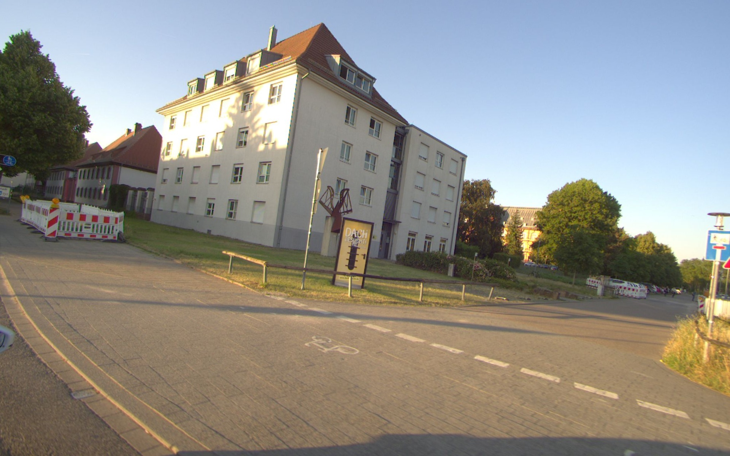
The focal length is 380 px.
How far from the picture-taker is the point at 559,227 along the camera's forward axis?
66.7 m

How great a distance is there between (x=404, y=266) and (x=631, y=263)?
5371 centimetres

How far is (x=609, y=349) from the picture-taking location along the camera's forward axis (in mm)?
8641

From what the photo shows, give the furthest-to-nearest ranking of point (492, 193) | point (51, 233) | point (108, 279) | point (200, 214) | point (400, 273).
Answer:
point (492, 193) → point (200, 214) → point (400, 273) → point (51, 233) → point (108, 279)

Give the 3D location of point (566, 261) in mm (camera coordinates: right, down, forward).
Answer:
(19200, 2113, 36040)

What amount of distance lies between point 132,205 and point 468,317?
4839 cm

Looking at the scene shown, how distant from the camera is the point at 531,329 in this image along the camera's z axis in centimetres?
964

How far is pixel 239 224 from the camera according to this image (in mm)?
27651

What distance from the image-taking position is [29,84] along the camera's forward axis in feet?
74.9

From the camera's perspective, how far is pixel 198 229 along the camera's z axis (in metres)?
32.2

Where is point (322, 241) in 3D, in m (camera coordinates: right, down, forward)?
(-2.79, 0.19, 24.09)

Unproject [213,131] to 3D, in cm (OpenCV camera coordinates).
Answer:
(-1314, -882, 3218)

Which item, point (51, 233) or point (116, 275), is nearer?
point (116, 275)

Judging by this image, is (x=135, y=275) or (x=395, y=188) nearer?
(x=135, y=275)

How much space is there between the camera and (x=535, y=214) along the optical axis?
231 ft

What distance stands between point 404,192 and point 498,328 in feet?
84.8

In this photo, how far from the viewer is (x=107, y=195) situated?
5276cm

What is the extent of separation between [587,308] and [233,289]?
1858 centimetres

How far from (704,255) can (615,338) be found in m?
3.71

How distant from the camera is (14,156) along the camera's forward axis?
2336 centimetres

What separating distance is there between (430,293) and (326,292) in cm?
491

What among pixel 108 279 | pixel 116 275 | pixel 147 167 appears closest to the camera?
pixel 108 279

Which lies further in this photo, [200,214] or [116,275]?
[200,214]
